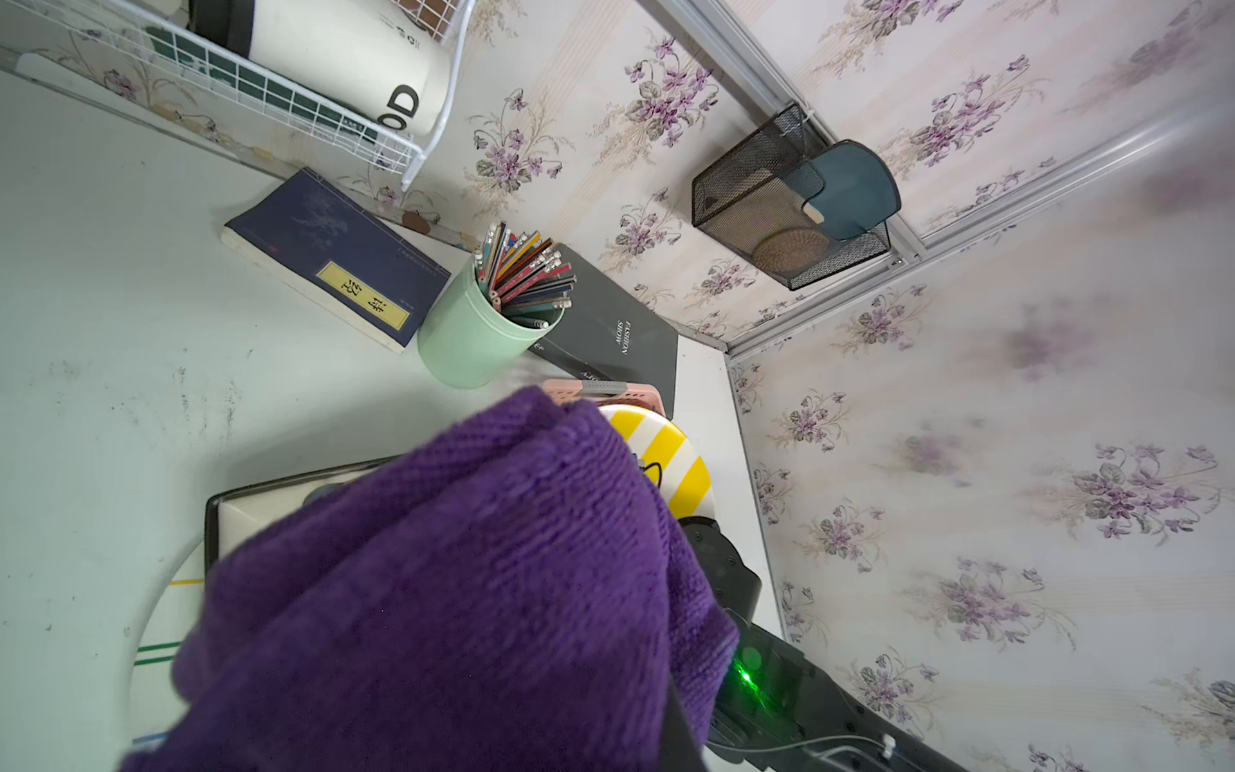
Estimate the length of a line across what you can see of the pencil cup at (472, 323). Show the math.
Physical size ≈ 10.1 cm
Edge pixels: (438, 299), (517, 356)
Size in the image = √((517 - 438)² + (356 - 299)²) = 97 px
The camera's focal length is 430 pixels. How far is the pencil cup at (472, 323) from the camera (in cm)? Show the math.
Distance from the camera = focal length · physical size / size in the image = 430 · 10.1 / 97 = 44.8 cm
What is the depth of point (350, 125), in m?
0.279
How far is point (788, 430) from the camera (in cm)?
94.1
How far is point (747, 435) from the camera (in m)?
1.011
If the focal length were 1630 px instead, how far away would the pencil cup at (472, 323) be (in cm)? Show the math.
Distance from the camera = focal length · physical size / size in the image = 1630 · 10.1 / 97 = 169.7 cm
